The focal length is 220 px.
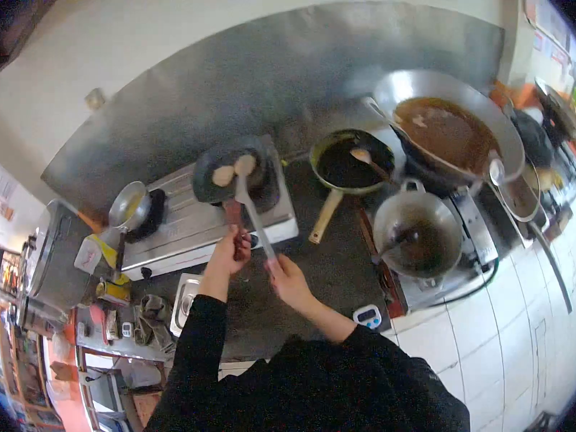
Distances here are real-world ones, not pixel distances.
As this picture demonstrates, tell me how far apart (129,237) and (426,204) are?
1.016 meters

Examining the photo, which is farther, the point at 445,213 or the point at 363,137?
the point at 363,137

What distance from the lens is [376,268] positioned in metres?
0.541

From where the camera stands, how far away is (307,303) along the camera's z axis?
0.383m

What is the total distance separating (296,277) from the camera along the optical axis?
0.403m

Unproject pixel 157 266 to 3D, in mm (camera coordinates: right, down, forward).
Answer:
(-452, 176, 661)

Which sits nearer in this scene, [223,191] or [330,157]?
[223,191]

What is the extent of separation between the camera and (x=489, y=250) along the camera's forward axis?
1.473 ft

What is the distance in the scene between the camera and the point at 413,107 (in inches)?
22.58

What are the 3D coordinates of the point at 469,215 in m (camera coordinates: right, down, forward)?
(0.558, -0.001, 0.509)

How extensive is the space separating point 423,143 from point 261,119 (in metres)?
0.553

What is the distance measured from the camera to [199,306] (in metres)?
0.364

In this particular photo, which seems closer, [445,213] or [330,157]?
[445,213]

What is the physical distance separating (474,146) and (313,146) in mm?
614

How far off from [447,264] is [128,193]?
1.106m

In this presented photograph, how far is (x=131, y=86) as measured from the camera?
1.922 ft

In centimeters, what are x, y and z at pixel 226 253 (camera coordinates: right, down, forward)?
(-12.6, 7.8, 44.4)

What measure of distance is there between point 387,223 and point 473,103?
0.742 metres

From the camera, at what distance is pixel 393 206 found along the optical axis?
56.7cm

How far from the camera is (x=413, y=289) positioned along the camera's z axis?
52.7 centimetres

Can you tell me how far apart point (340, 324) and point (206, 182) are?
52.2 cm
